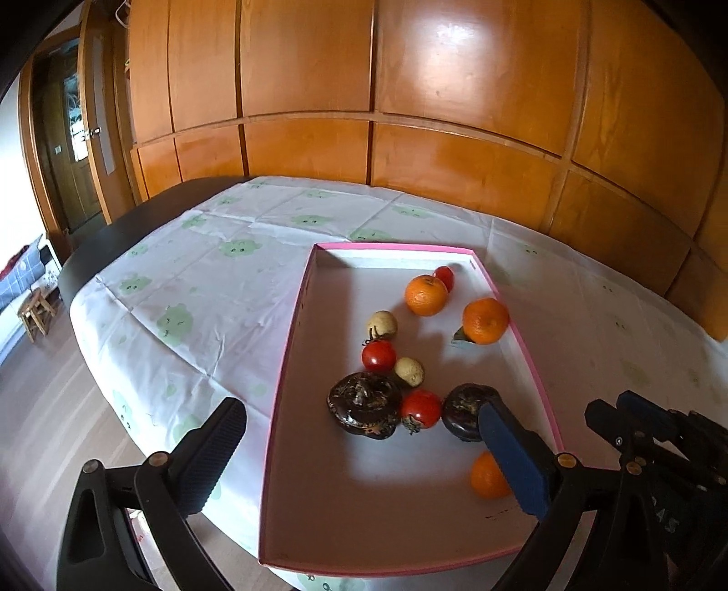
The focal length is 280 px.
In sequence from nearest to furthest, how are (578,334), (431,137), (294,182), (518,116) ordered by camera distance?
(578,334), (518,116), (431,137), (294,182)

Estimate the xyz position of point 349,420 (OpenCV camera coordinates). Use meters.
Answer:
(-0.007, 0.063, 0.162)

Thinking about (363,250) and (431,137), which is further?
(431,137)

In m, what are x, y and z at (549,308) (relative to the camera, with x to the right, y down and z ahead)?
(0.231, -0.011, 0.287)

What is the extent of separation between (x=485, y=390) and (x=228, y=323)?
0.766 ft

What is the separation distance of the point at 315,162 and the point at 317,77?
21.0 cm

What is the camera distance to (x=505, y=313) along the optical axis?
0.22m

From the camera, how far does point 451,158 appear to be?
0.45 meters

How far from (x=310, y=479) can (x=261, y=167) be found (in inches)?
28.85

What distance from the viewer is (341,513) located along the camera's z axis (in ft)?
0.45

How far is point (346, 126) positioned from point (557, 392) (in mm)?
590

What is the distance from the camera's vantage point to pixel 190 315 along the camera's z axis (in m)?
0.26

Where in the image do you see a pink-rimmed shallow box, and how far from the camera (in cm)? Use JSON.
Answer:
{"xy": [296, 329], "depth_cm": 22.1}

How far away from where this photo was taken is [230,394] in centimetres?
19.5

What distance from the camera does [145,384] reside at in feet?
0.63

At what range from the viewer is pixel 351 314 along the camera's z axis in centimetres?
26.0

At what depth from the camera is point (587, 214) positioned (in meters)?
0.38

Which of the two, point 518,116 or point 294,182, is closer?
point 518,116

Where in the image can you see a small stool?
(37,314)

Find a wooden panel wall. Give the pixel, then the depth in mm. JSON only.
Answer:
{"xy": [409, 114], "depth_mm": 424}
